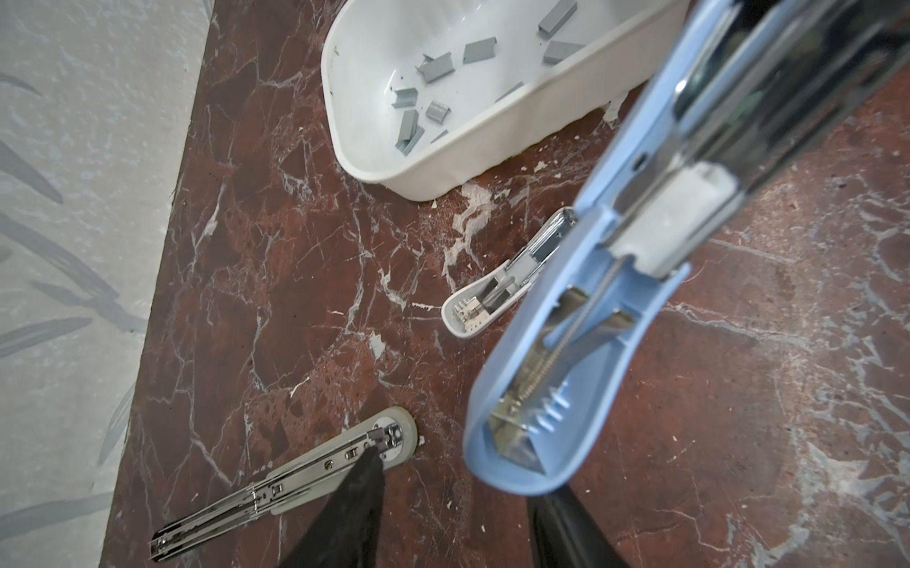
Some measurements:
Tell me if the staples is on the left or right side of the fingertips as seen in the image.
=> left
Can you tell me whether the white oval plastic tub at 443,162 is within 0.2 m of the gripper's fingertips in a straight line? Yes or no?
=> yes
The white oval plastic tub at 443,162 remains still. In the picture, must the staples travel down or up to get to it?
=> down
